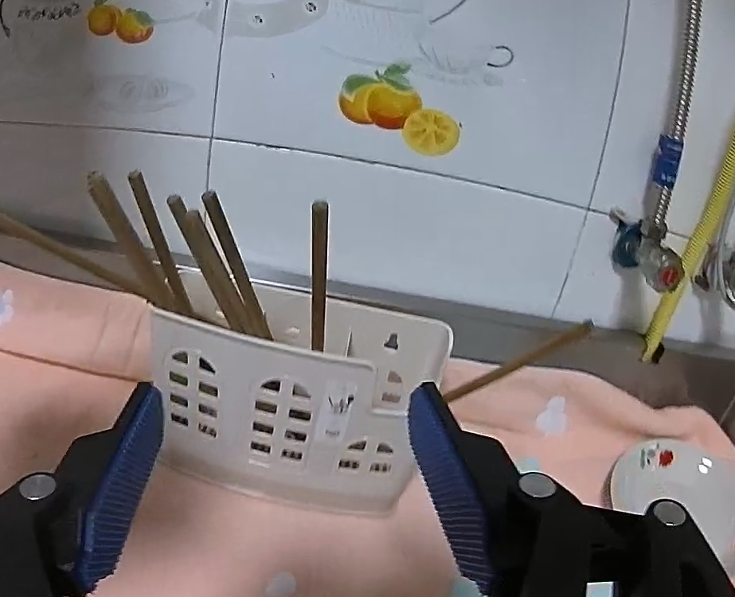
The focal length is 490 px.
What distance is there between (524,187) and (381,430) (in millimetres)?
230

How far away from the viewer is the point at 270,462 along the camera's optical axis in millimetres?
323

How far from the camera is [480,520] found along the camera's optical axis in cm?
8.0

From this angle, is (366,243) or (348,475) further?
(366,243)

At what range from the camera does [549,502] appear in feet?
0.26

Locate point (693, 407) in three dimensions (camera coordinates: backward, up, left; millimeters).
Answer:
(-440, -122, -361)

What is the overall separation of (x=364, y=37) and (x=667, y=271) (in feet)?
0.99

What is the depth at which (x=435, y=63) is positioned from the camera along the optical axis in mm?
346

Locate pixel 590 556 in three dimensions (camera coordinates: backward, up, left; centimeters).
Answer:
(-6.8, -4.3, -3.9)

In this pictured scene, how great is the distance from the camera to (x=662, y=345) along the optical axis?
1.450 ft

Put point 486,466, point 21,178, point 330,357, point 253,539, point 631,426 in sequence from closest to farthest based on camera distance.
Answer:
point 486,466 → point 330,357 → point 253,539 → point 21,178 → point 631,426

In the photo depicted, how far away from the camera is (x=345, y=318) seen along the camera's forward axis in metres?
0.34

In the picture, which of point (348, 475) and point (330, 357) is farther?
point (348, 475)

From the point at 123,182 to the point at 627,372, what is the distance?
515 millimetres

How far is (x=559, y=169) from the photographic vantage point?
38.4 centimetres

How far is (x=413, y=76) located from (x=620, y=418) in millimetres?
373

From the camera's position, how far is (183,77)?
13.60 inches
